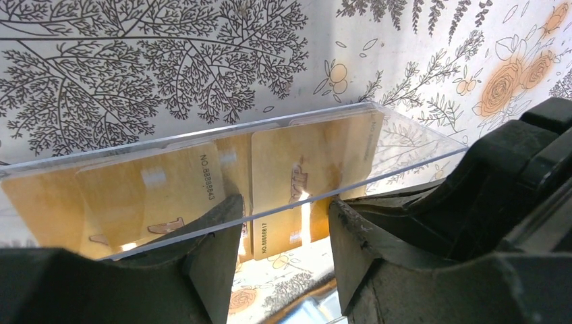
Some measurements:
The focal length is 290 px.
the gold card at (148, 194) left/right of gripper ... left
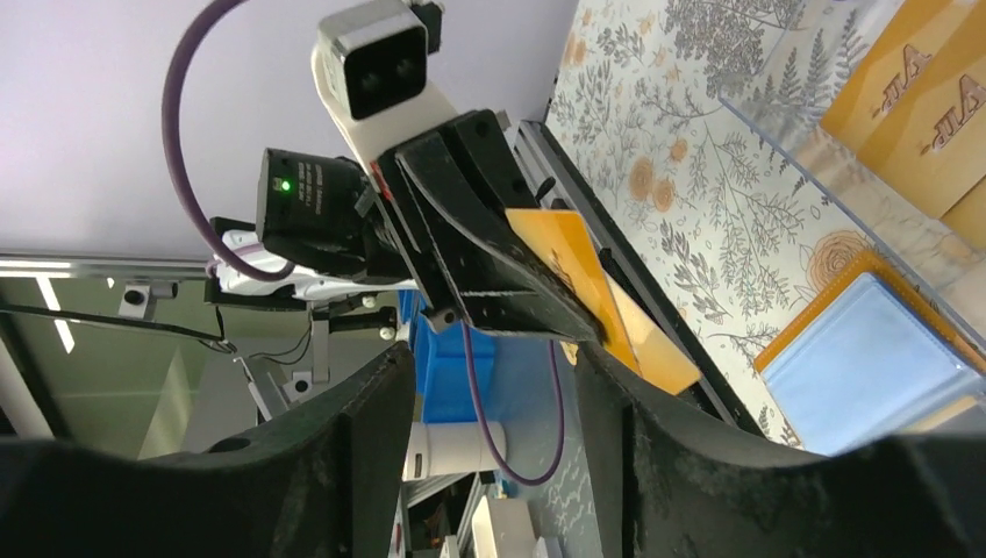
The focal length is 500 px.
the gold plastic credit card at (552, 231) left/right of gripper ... right
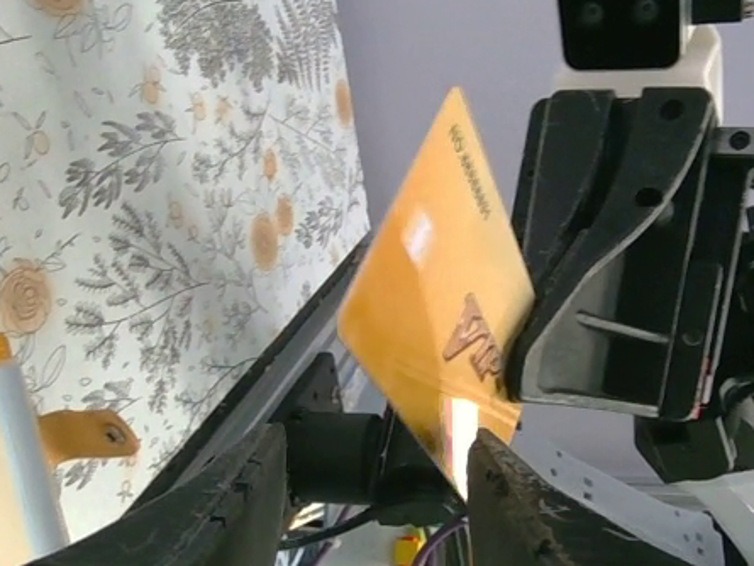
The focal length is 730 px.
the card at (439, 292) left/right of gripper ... right
